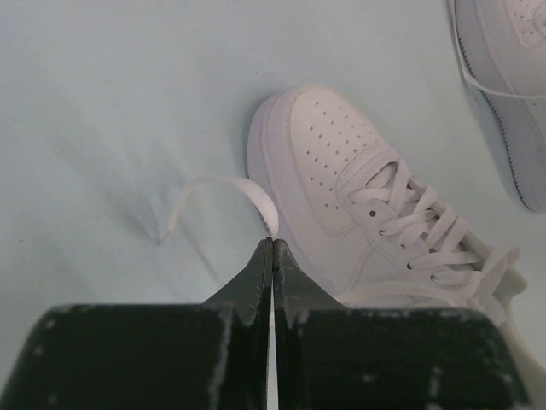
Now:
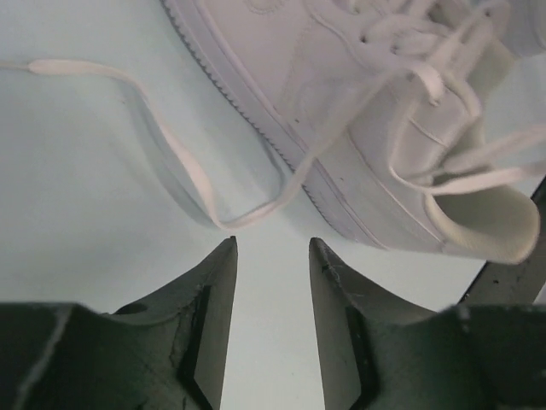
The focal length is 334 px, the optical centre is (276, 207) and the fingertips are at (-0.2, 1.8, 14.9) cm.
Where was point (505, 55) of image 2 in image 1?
[520, 280]
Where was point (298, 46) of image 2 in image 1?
[358, 261]
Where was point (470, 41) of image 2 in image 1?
[490, 279]
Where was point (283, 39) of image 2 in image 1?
[347, 254]
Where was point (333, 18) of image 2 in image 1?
[385, 248]
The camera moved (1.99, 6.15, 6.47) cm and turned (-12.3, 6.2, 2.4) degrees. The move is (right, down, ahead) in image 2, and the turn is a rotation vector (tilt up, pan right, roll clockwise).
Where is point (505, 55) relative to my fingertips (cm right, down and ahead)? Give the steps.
Same point in image 1: (520, 280)
Lens distortion: small
With the camera's turn undone = (520, 280) rotated by (12.3, -6.2, -2.4) degrees = (466, 196)
Shift in y = 196 − 55 = 141 px
Pixels from centre = 196 − 207 = -11 px
Depth = (focal length × move down − pixels from centre × move ahead) ÷ shift = (334 × 6.15 − (-11) × 6.47) ÷ 141 = (2054.1 − (-71.17)) ÷ 141 = 2125.27 ÷ 141 = 15.1 cm
Right of the camera = (x − centre x) × depth ÷ focal length = (505 − 276) × 15.1 ÷ 334 = 10.4 cm
Down from the camera = (y − centre y) × depth ÷ focal length = (55 − 207) × 15.1 ÷ 334 = -6.9 cm
Offset = (right, down, depth) − fingertips = (10.4, -6.9, 15.1) − (-0.2, 1.8, 14.9) = (10.6, -8.7, 0.2) cm
Between the fingers? no
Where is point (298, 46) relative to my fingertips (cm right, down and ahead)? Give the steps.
Same point in image 1: (358, 261)
Lens distortion: small
With the camera's turn undone = (358, 261) rotated by (12.3, -6.2, -2.4) degrees = (320, 186)
Shift in y = 186 − 46 = 140 px
Pixels from centre = 186 − 207 = -21 px
Depth = (focal length × move down − pixels from centre × move ahead) ÷ shift = (334 × 6.15 − (-21) × 6.47) ÷ 140 = (2054.1 − (-135.87)) ÷ 140 = 2189.97 ÷ 140 = 15.6 cm
Right of the camera = (x − centre x) × depth ÷ focal length = (298 − 276) × 15.6 ÷ 334 = 1.0 cm
Down from the camera = (y − centre y) × depth ÷ focal length = (46 − 207) × 15.6 ÷ 334 = -7.5 cm
Offset = (right, down, depth) − fingertips = (1.0, -7.5, 15.6) − (-0.2, 1.8, 14.9) = (1.2, -9.3, 0.7) cm
Between the fingers? no
